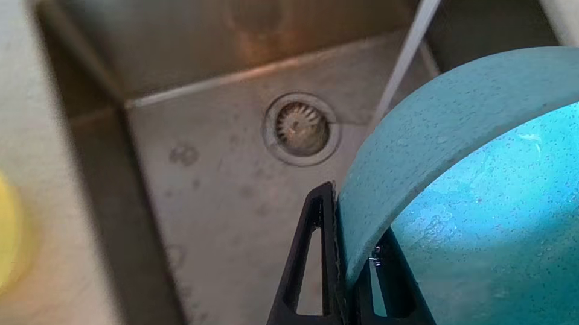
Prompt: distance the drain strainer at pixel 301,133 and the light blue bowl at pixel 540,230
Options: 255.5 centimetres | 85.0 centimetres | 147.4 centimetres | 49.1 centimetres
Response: 49.1 centimetres

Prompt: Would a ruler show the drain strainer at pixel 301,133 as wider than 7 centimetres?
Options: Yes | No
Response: Yes

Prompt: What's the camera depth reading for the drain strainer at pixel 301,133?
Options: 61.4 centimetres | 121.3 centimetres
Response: 61.4 centimetres

